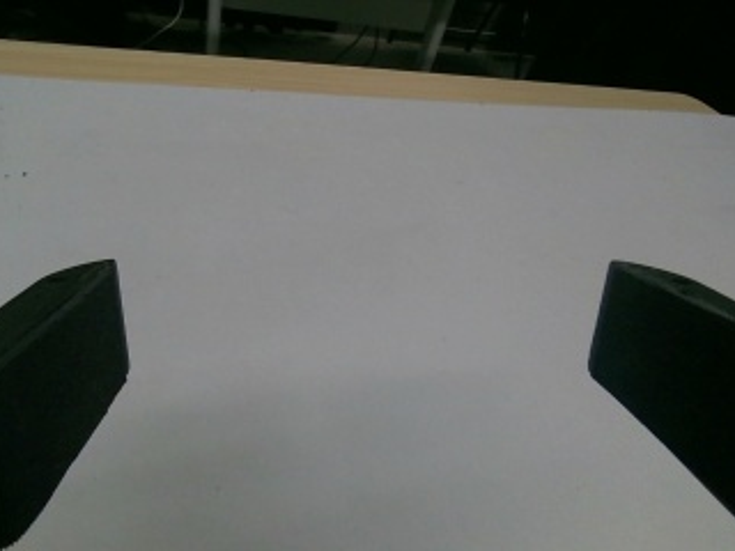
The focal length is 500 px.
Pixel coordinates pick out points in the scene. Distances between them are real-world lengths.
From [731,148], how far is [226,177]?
491 millimetres

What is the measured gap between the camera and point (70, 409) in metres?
0.070

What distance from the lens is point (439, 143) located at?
370 millimetres

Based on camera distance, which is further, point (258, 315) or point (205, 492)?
point (258, 315)

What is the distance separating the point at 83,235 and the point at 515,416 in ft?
0.694

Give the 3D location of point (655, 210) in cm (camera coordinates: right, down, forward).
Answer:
(21.0, -4.8, 38.1)

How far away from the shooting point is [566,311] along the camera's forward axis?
27.6cm

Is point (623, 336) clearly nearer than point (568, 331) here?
Yes

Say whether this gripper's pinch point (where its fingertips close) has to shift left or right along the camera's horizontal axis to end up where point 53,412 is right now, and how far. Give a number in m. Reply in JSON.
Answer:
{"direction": "left", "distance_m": 0.044}

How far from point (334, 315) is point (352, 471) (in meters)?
0.073

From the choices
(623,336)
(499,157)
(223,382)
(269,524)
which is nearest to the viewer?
(623,336)

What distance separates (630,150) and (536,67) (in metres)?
1.169

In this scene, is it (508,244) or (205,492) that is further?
(508,244)

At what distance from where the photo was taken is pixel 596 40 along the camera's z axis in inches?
50.97

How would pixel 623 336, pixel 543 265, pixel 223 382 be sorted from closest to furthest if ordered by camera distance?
pixel 623 336
pixel 223 382
pixel 543 265

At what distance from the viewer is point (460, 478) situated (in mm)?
192

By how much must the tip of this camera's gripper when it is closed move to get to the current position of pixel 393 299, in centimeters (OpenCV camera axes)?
(1.2, 1.0, 13.6)

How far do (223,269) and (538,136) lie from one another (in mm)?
302

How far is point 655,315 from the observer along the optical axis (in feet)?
0.292

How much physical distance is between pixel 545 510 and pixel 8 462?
0.612 ft

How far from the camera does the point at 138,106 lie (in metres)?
0.308

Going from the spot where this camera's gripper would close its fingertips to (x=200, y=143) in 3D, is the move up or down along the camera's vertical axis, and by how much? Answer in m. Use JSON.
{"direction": "up", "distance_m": 0.083}

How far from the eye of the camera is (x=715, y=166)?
1.533ft

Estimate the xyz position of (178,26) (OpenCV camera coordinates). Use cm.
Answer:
(-70.0, -92.0, 177.9)

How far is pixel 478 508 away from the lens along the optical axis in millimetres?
186

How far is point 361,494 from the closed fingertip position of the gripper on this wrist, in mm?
100

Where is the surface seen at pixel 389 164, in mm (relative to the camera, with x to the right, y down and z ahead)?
(14, -74, 333)
